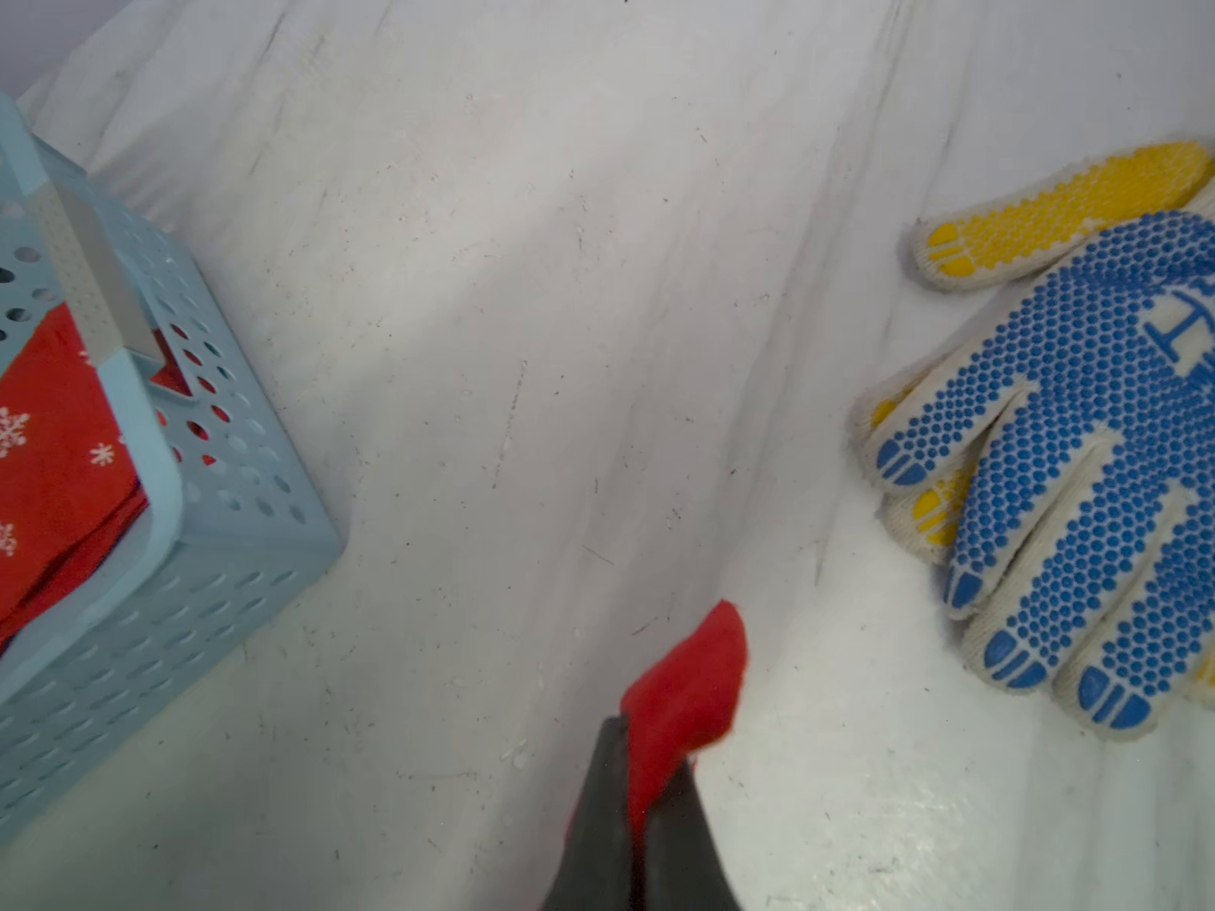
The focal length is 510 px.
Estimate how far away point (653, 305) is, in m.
0.226
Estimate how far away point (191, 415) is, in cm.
17.5
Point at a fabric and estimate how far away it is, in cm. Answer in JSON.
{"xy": [1166, 393], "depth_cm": 16.8}
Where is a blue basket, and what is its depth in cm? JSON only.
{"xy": [234, 539], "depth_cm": 16.2}
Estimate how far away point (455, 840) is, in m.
0.186
